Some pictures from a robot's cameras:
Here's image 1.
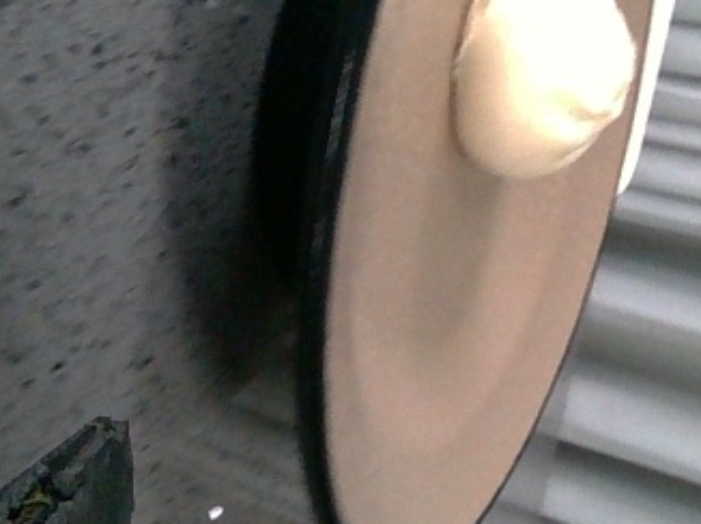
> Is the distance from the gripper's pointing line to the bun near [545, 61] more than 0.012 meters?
yes
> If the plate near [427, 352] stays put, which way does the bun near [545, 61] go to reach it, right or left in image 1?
left
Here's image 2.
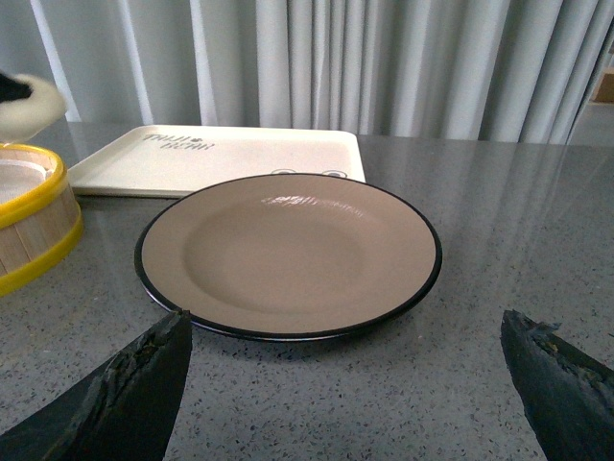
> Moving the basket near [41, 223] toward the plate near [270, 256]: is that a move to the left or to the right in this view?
right
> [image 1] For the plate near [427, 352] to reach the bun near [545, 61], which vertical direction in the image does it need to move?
up
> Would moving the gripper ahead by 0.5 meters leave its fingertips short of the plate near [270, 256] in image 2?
no
